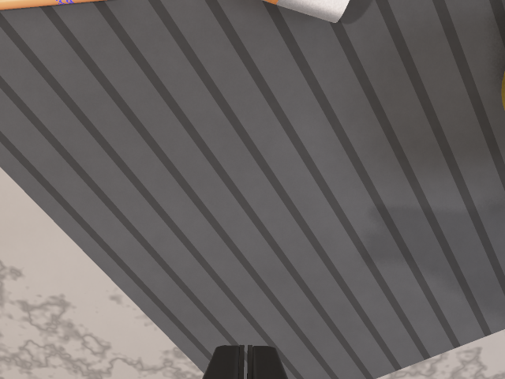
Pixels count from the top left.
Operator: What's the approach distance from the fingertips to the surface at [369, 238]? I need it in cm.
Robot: Estimated 15 centimeters.
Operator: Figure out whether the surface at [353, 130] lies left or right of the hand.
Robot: Pretty sure it's right.
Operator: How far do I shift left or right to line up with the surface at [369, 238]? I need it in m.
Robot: 0.08 meters right or so.
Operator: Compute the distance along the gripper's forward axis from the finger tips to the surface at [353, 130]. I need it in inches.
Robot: The surface at [353, 130]: 6 inches.
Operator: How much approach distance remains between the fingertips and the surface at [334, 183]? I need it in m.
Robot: 0.15 meters ahead.
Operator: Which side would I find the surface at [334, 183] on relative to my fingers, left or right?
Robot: That's right.
